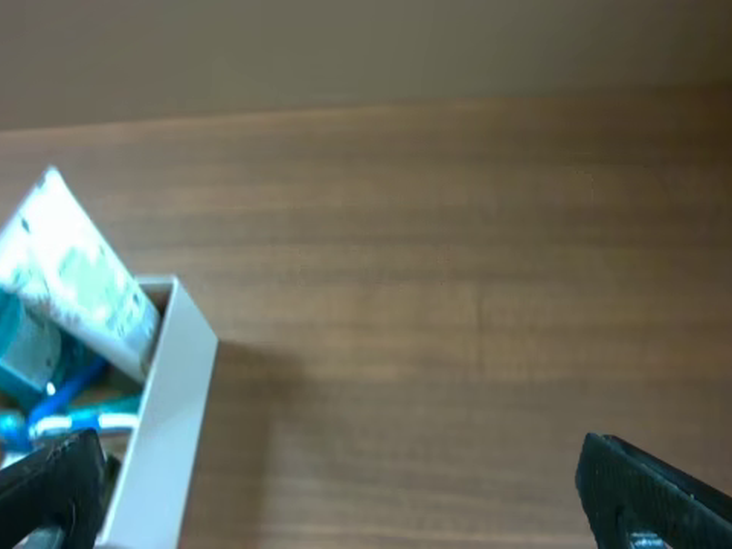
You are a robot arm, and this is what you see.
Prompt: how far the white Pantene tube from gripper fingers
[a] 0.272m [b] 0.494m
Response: [a]

